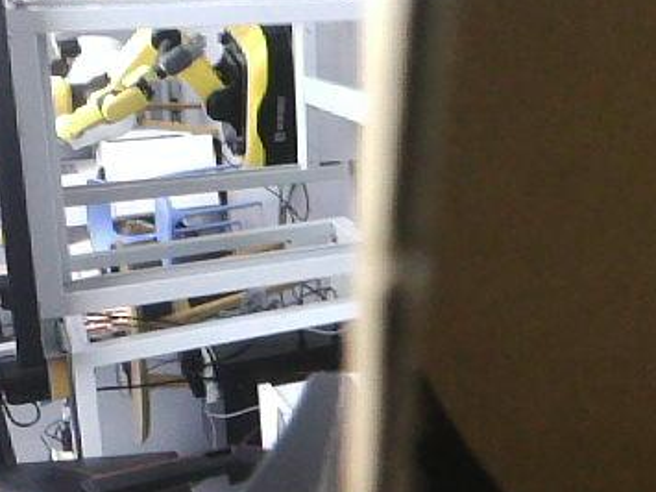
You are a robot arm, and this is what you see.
Input: Length of the straight line joining the point at 289,439 and the point at 19,389? Give it in meters.
Output: 1.9 m.
Input: Find the distance between the point at 157,369 and the camera. Give it in meters.
Output: 2.3 m.
Input: Checking: how far is the point at 135,61 from my camera right now? Give it in meters.
Output: 2.9 m.
Input: I want to know how far the point at 109,409 is from the camera. Give it in meters.
Output: 2.1 m.
Input: Is the camera more than 6 m away from the point at 128,154?
Output: No.
